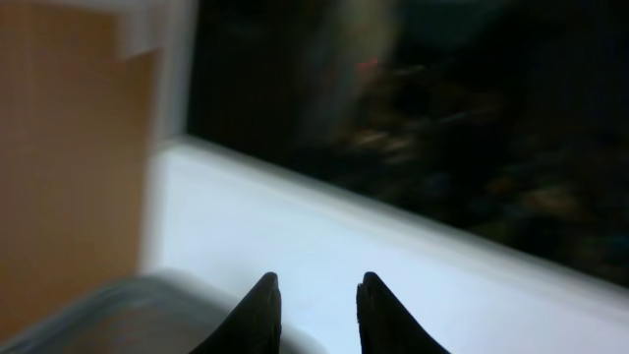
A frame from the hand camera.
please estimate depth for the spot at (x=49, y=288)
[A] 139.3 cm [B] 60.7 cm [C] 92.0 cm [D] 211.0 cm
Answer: B
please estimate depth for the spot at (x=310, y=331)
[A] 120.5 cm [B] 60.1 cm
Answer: B
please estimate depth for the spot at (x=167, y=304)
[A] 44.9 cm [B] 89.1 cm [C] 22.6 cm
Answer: A
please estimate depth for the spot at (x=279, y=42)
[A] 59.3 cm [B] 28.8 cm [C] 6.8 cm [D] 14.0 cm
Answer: A
